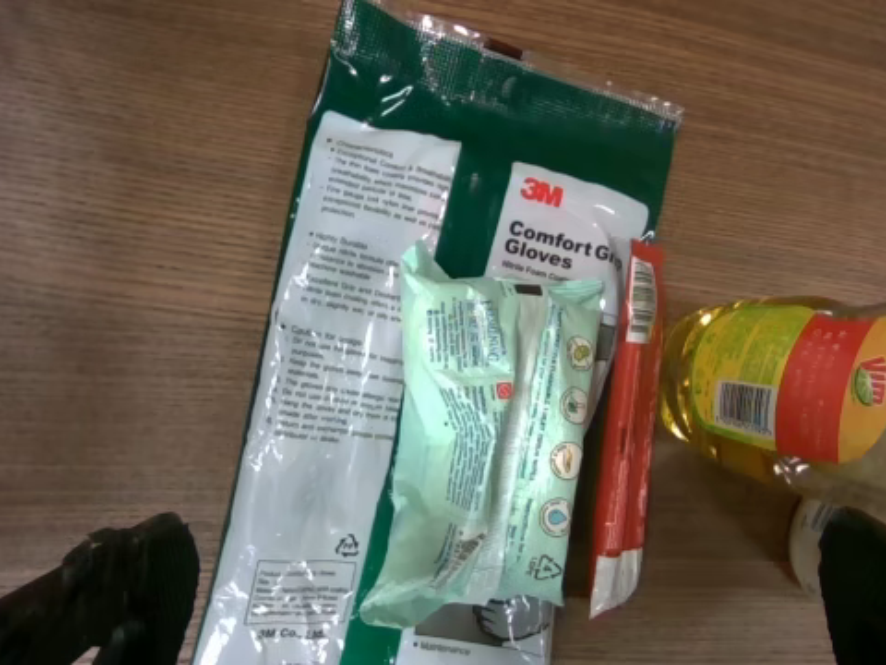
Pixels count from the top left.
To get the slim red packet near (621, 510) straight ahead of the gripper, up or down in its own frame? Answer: Down.
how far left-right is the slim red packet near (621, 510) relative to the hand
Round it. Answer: Right by 4 centimetres.
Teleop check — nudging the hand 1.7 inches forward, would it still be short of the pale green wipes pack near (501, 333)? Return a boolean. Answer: True
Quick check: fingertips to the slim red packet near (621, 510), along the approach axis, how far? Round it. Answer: 11 centimetres.
